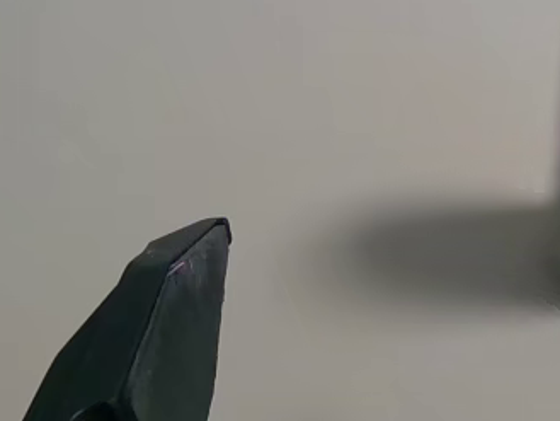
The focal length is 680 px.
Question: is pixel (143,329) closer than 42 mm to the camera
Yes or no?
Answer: no

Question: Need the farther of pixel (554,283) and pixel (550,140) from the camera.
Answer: pixel (550,140)

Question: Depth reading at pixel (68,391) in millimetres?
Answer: roughly 83 mm

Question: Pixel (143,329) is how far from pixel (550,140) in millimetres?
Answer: roughly 254 mm

